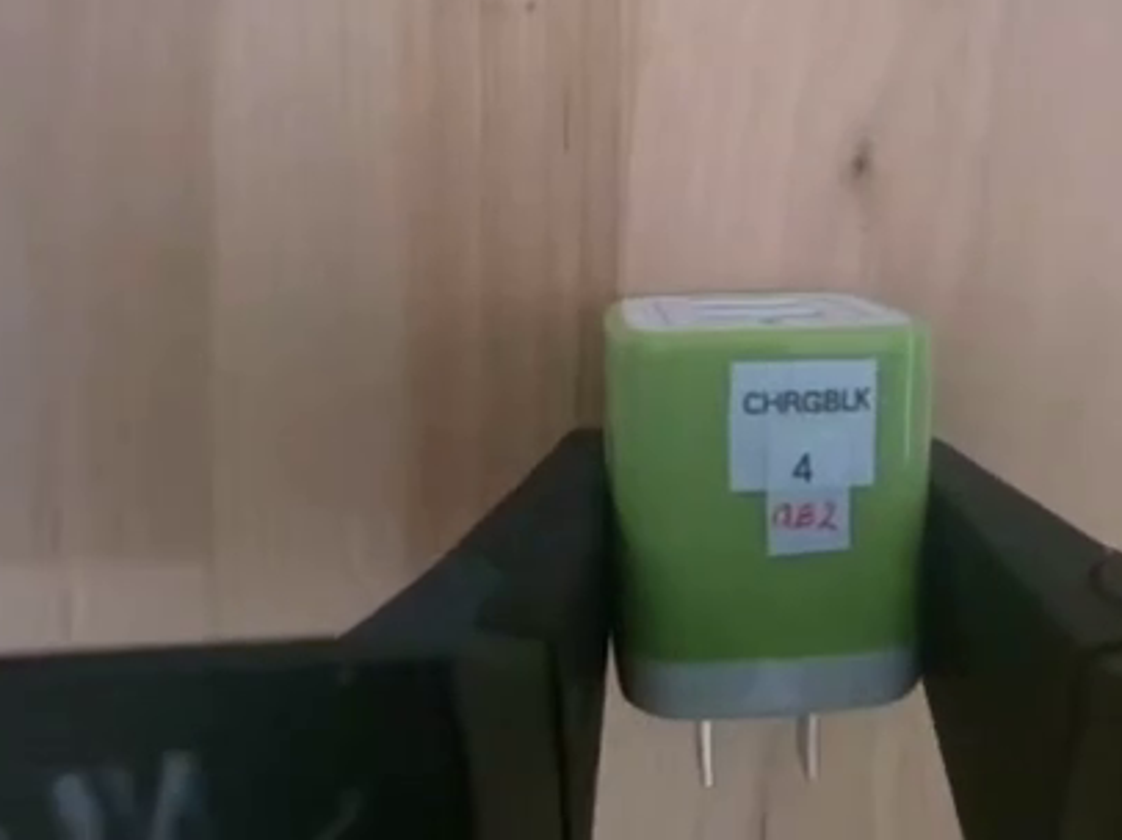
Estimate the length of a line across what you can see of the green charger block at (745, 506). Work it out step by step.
Real span: about 3.0 cm
Endpoints: (618, 509), (925, 503)
Span in pixels = sqrt((925 - 618)^2 + (509 - 503)^2) = 307 px
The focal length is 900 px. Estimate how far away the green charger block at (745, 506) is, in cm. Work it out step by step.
Depth = focal length * real span / span in pixels = 900 * 3.0 / 307 = 8.8 cm
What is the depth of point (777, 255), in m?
0.112
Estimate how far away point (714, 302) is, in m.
0.101
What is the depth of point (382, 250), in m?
0.104
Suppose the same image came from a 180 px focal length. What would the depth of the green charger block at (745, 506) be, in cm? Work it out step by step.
Depth = focal length * real span / span in pixels = 180 * 3.0 / 307 = 1.8 cm
